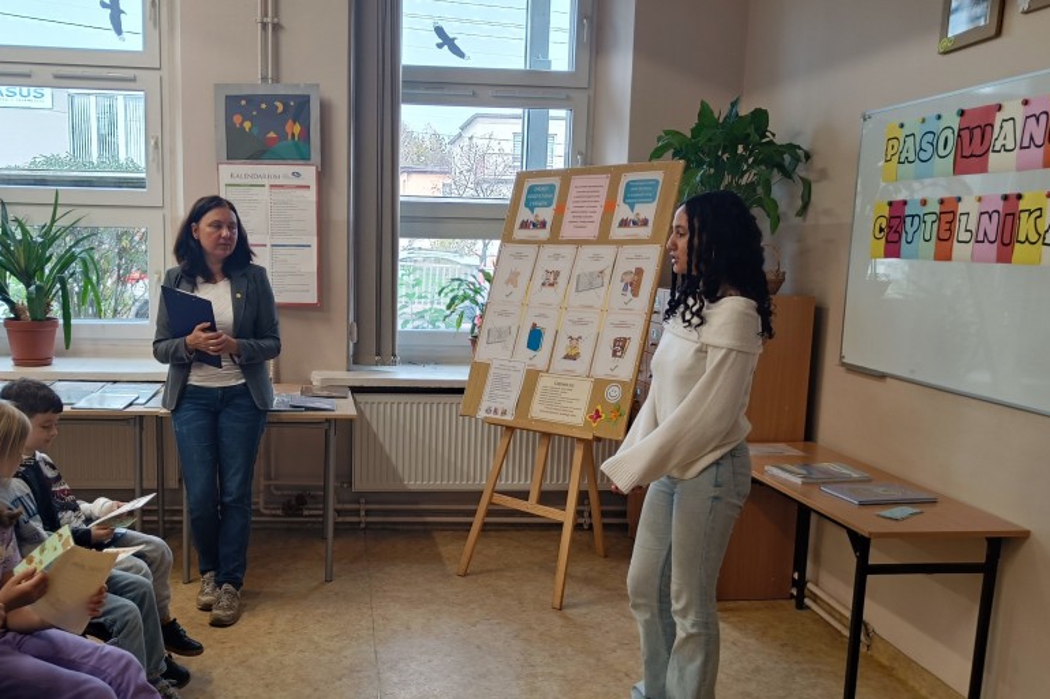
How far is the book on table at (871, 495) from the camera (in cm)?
280.7
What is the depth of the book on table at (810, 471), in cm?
305.1
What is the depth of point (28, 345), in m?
4.145
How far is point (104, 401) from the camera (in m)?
3.627
